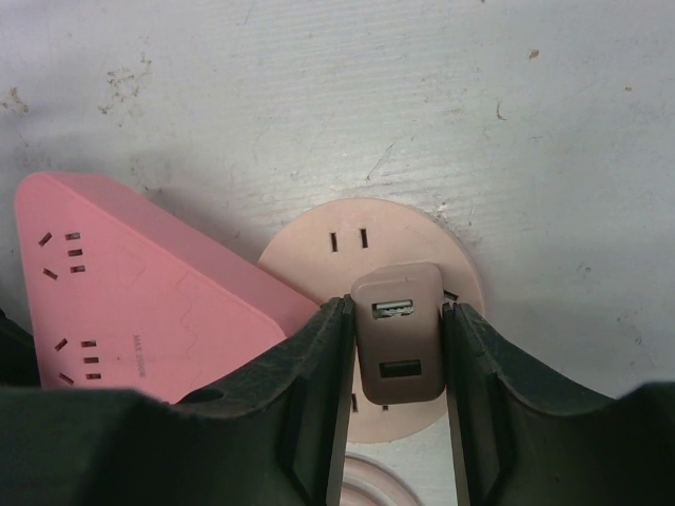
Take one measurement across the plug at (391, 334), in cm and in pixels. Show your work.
Physical size ≈ 2.5 cm
Endpoints: (356, 339), (440, 329)
Size in the image = √((440 - 356)² + (339 - 329)²) = 85 px
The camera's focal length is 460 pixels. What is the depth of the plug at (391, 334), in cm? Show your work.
Depth = focal length × physical size / size in the image = 460 × 2.5 / 85 = 13.5 cm
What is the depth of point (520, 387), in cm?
7.6
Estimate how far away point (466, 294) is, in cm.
18.6
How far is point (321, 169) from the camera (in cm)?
21.7
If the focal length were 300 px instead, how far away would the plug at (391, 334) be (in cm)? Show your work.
Depth = focal length × physical size / size in the image = 300 × 2.5 / 85 = 8.8 cm
